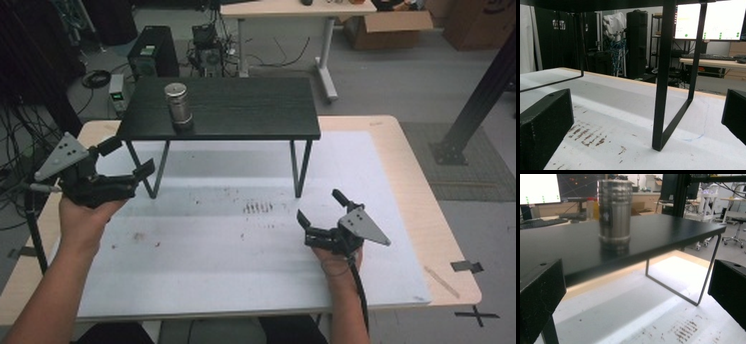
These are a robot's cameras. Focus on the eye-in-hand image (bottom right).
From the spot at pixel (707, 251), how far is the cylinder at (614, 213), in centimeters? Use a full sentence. The estimated distance from the cylinder at (614, 213) to the spot at pixel (707, 251) is 282.0 centimeters.
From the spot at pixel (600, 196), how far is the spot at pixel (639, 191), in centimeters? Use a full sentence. The estimated distance from the spot at pixel (639, 191) to the spot at pixel (600, 196) is 332.6 centimeters.
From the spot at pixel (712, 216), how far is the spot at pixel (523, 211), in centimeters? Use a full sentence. The estimated distance from the spot at pixel (523, 211) to the spot at pixel (712, 216) is 277.7 centimeters.
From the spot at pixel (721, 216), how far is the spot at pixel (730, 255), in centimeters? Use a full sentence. The estimated distance from the spot at pixel (730, 255) to the spot at pixel (721, 216) is 292.2 centimeters.
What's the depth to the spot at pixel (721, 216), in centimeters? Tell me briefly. The spot at pixel (721, 216) sits 494.3 centimeters from the camera.
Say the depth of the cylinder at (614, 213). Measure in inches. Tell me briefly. The cylinder at (614, 213) is at a depth of 6.9 inches.
